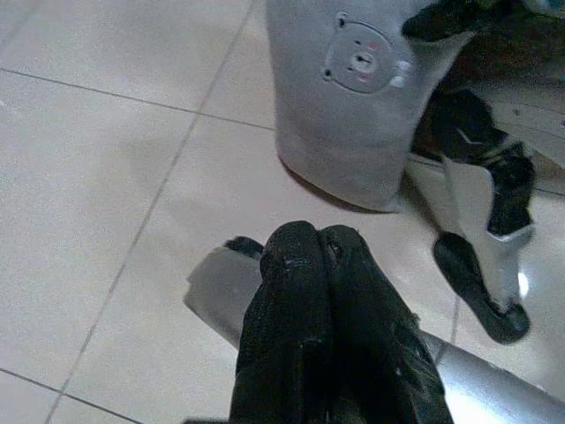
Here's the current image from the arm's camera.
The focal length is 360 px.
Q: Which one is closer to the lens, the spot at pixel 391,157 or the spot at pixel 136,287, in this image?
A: the spot at pixel 391,157
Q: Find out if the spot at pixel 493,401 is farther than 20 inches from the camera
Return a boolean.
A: false
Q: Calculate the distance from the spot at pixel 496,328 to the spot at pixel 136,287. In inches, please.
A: 24.1 inches
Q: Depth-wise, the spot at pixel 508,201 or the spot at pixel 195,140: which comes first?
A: the spot at pixel 508,201
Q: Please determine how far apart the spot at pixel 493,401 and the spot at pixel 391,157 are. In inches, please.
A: 14.1 inches
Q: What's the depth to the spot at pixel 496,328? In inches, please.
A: 22.9 inches
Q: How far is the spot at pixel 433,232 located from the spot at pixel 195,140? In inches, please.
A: 20.0 inches
